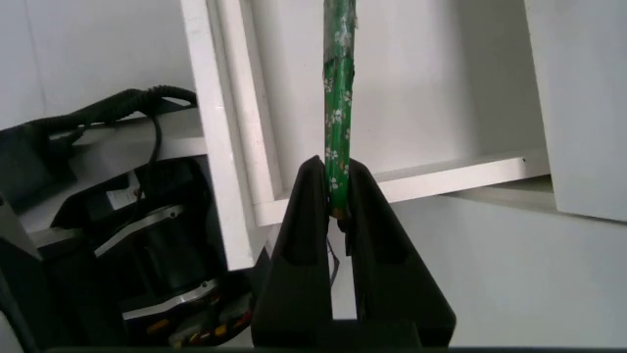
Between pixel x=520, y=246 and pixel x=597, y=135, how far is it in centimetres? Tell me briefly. Around 11.2 cm.
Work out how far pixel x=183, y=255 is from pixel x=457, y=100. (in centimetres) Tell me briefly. Approximately 49.3 cm.
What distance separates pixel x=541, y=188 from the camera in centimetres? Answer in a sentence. It's roughly 25.1 cm from the lens.
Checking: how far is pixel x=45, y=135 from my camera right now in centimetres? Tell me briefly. Looks like 50.2 cm.
